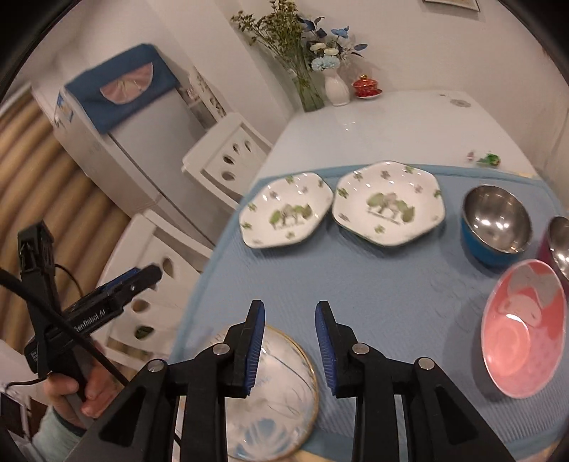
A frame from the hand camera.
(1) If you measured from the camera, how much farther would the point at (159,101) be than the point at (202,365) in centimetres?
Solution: 70.9
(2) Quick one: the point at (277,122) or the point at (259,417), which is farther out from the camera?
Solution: point at (277,122)
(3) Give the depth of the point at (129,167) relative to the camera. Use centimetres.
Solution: 73.6
